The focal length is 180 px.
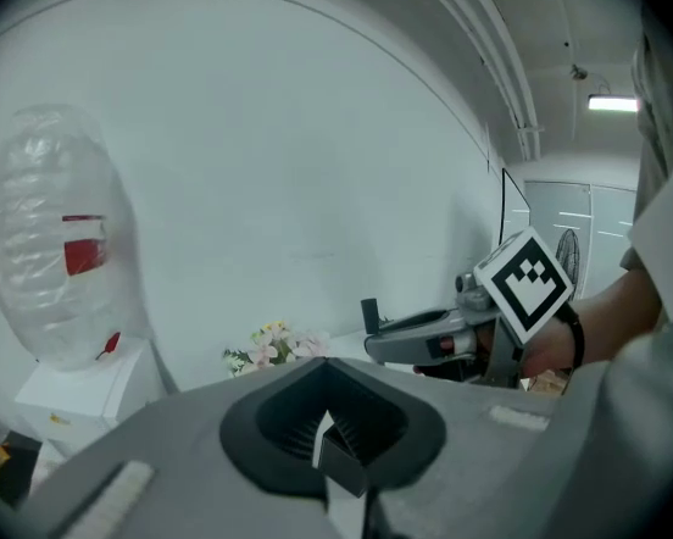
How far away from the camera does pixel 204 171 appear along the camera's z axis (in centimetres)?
36.9

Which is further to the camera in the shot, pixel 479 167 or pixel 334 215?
pixel 479 167

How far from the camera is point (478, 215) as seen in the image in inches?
57.56

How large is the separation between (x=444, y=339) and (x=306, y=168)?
56.4 cm

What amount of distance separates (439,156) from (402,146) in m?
0.380

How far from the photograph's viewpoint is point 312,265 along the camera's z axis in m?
0.607

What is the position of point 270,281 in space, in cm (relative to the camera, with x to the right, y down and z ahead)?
(-20.1, 3.6, 53.4)

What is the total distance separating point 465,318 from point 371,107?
84.4cm

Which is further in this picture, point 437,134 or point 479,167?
point 479,167

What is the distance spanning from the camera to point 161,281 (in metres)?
0.361

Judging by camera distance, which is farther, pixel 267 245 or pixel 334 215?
pixel 334 215

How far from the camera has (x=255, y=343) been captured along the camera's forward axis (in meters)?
0.325

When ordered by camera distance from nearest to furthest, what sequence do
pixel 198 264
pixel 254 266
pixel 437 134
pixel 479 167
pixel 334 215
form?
pixel 198 264 → pixel 254 266 → pixel 334 215 → pixel 437 134 → pixel 479 167

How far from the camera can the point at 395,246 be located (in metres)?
0.822

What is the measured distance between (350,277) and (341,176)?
37.3 centimetres

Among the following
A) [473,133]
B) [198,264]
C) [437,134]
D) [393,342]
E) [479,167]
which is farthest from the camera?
[479,167]

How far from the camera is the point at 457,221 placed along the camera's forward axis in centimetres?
118.3

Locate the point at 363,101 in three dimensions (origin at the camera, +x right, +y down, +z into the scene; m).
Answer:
(0.121, -0.669, 0.580)

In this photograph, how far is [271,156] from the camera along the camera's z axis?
0.456 meters

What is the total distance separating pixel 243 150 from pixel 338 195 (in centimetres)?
33.1

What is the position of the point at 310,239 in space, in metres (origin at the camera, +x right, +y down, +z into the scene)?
(-0.084, -0.096, 0.582)

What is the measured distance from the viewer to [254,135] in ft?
1.361

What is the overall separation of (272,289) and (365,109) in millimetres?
770
